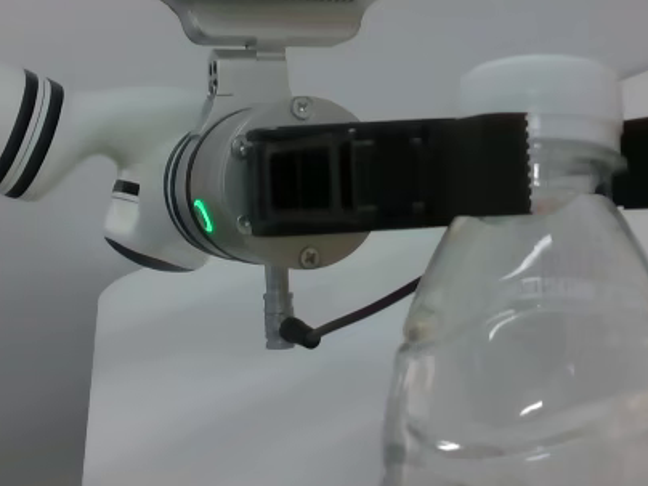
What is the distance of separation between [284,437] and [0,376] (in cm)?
42.0

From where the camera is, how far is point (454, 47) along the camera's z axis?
2.732 feet

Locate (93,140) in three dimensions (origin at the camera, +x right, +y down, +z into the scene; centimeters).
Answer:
(-9.5, -4.3, 39.8)

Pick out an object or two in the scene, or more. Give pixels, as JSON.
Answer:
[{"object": "bottle", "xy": [539, 352]}]

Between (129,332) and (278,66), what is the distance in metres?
0.418

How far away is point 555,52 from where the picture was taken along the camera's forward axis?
848 mm

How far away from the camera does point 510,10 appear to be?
82.6 cm

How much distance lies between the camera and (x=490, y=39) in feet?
2.736

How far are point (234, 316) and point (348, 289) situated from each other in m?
0.087

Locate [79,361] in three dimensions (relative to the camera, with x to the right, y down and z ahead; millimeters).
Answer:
(-222, 108, 885)

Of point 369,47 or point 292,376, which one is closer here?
point 292,376

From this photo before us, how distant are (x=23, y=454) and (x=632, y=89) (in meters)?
0.640

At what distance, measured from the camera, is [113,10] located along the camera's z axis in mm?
766

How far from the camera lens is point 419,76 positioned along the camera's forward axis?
2.751 feet

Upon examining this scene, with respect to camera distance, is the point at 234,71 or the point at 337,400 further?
the point at 337,400

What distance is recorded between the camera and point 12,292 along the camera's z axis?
845mm

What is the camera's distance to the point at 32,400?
89.5 cm

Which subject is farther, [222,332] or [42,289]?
[42,289]
